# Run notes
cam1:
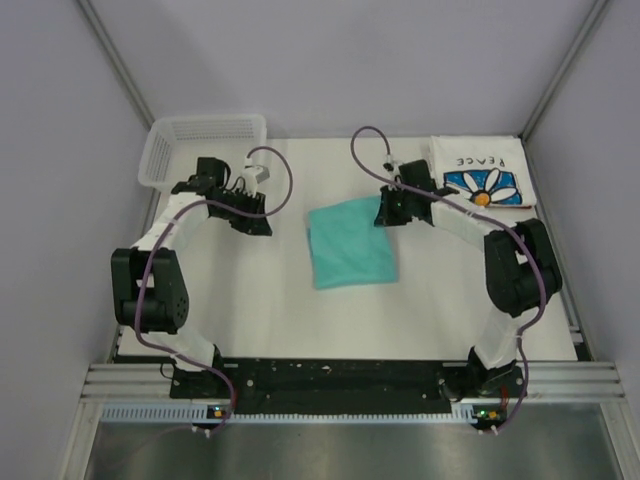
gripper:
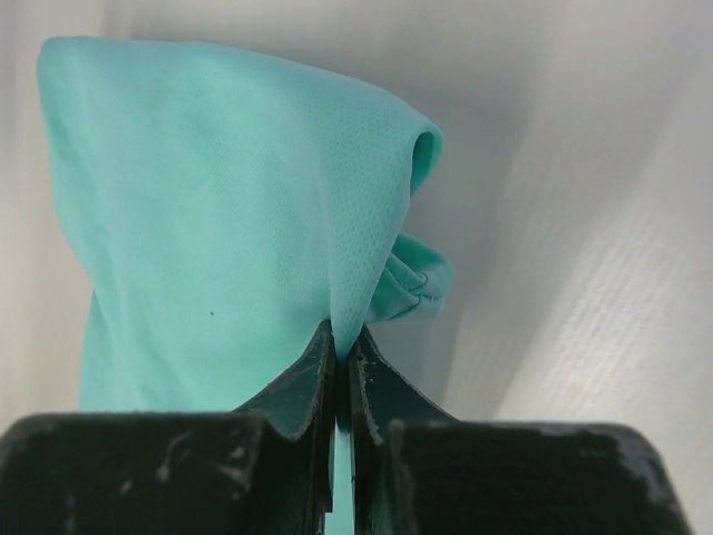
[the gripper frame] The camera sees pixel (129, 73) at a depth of 17.2 centimetres.
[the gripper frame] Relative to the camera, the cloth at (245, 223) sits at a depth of 16.5 centimetres.
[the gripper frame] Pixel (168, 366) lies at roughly 20.8 centimetres from the camera.
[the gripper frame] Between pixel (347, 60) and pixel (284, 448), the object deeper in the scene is pixel (347, 60).
